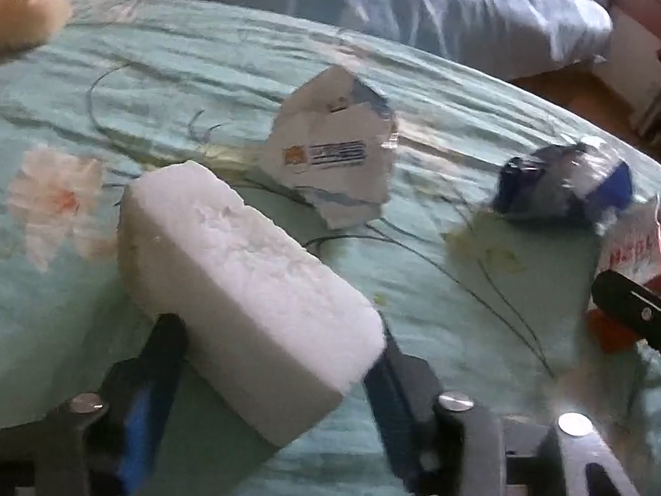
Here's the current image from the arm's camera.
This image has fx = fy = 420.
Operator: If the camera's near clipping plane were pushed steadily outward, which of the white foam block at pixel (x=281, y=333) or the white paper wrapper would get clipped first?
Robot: The white foam block.
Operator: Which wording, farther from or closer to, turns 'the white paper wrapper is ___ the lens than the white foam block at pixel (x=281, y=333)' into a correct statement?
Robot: Farther from.
